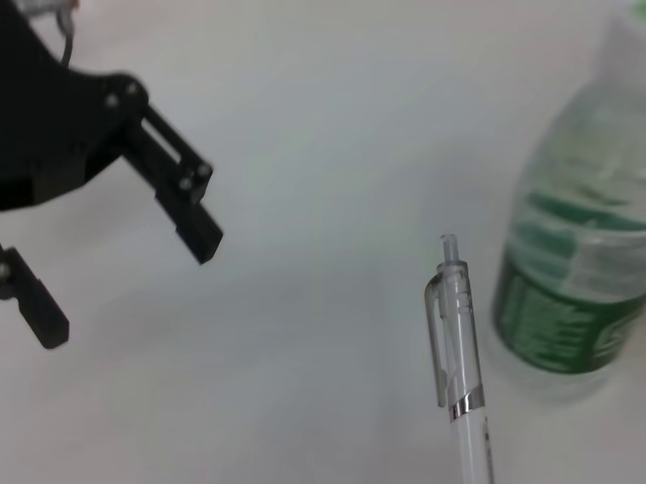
**Judging by depth only, is the spot at (608, 424) nearer to the viewer than the spot at (585, 299)? True or false?**
false

**How far does the spot at (423, 56) lie from the point of view of this shot? Roughly is fine.**
about 452 mm

**What distance is the spot at (200, 119) from the camera at? Roughly is fine.**
about 433 mm

